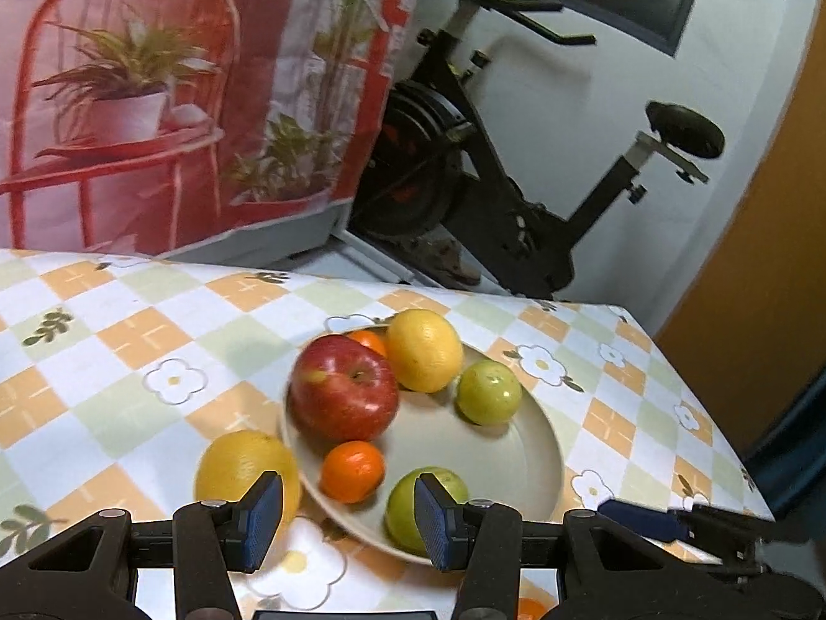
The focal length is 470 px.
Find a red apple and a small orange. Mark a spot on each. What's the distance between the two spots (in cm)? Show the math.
Red apple: at (344, 387), depth ≈ 25.9 cm
Small orange: at (353, 471), depth ≈ 24.9 cm
Offset in the image plane ≈ 4.6 cm
Depth offset = 25.9 − 24.9 = 1.0 cm
Straight-line distance = √(offset in the image plane² + depth offset²) = √(4.6² + 1.0²) = 4.7 cm
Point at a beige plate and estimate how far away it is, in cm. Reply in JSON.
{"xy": [535, 450], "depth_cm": 31.6}
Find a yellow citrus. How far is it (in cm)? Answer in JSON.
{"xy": [423, 351], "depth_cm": 31.6}
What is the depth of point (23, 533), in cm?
20.1
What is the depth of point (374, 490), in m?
0.260
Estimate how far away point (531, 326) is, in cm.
46.7
